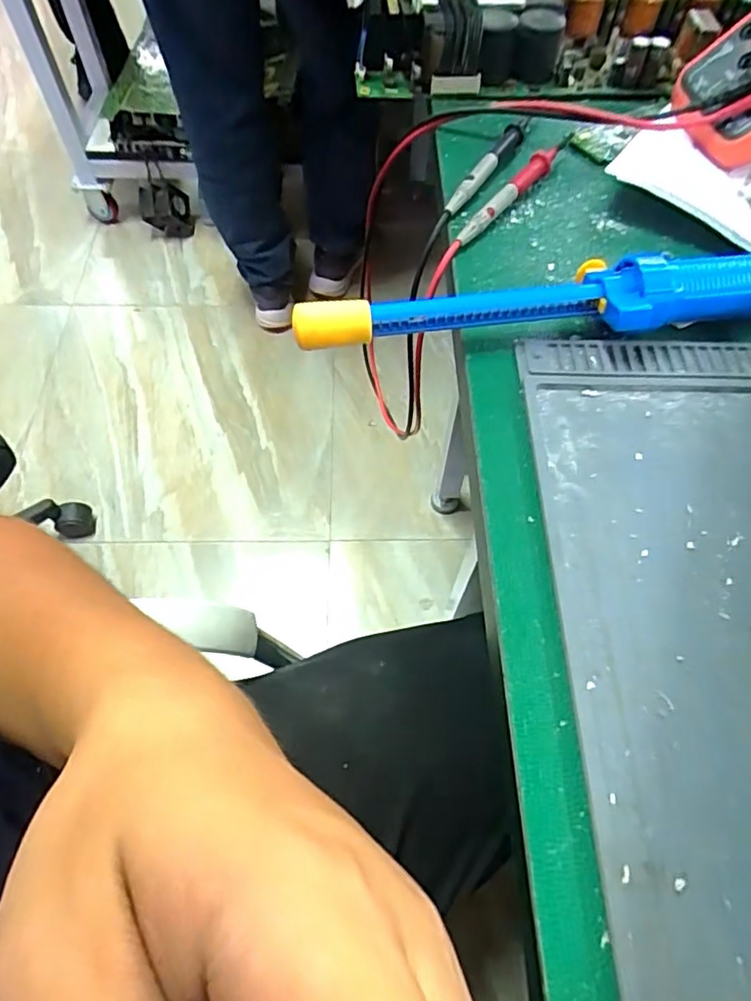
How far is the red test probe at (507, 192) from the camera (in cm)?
33.6
